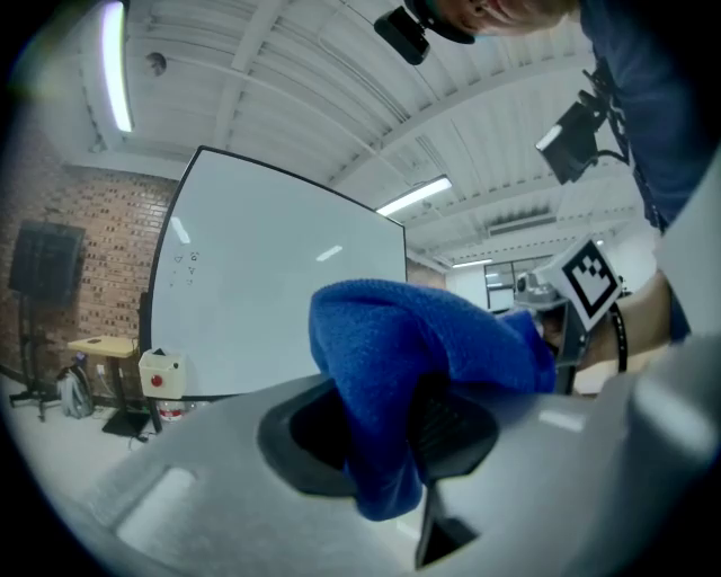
> Can you tell me whether the spot at pixel 448,229 or the spot at pixel 443,219 is closer to the camera? Answer in JSON.
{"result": "spot at pixel 443,219"}
> Which sits closer to the camera, the spot at pixel 282,321 or the spot at pixel 371,178, in this frame? Answer in JSON.
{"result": "spot at pixel 282,321"}
> What's the distance to the spot at pixel 238,250 from the camera position (meters)? Answer in JSON.
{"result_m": 0.50}
> Estimate the distance that separates the spot at pixel 371,178 and the spot at pixel 249,147. I need it in meters. Answer in JSON.
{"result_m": 1.48}
> How far away does the spot at pixel 249,147 sit from the point where this was shot (meters)? Answer in JSON.
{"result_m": 1.29}
> If I drew a straight line from the spot at pixel 521,253 to the spot at pixel 448,229, how long would it be (meters)? Answer in JSON.
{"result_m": 2.88}
